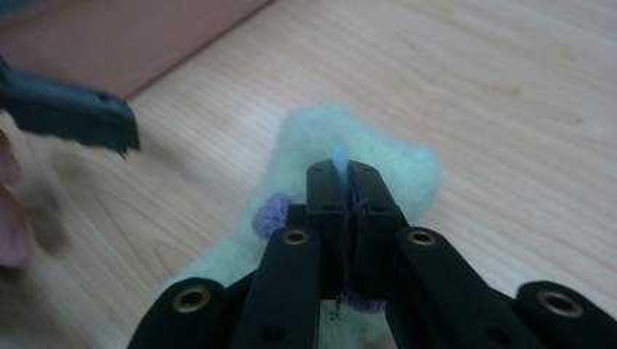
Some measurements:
the point at (111, 330) or the point at (370, 285) farther away - The point at (111, 330).
the point at (533, 16)–the point at (370, 285) distance - 0.307 m.
the point at (88, 237)–the point at (441, 28) distance - 0.283 m.
the point at (533, 16) distance to camera - 0.267 m.
estimated depth of the point at (307, 32) - 0.245 m.
